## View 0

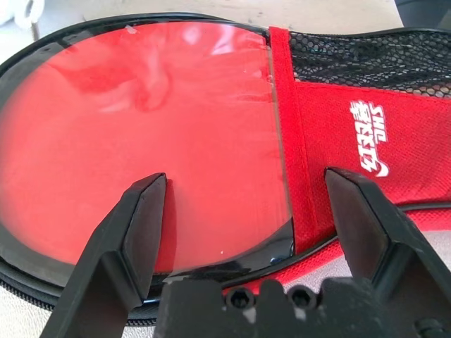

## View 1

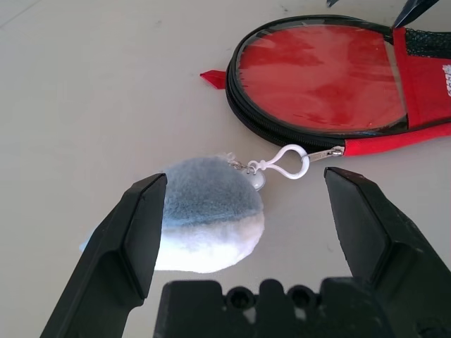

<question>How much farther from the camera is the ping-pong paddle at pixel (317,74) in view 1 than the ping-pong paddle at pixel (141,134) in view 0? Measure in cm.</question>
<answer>13.8 cm</answer>
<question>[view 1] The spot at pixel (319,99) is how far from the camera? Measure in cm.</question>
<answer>26.2 cm</answer>
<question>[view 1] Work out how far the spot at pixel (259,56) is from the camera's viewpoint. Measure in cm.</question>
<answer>29.6 cm</answer>
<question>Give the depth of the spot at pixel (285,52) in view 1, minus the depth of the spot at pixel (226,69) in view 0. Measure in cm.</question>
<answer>13.9 cm</answer>
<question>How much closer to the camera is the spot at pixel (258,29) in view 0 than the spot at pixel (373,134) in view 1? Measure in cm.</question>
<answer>5.6 cm</answer>
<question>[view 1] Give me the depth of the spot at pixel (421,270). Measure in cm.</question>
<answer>6.9 cm</answer>
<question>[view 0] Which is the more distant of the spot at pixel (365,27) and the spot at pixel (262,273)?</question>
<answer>the spot at pixel (365,27)</answer>
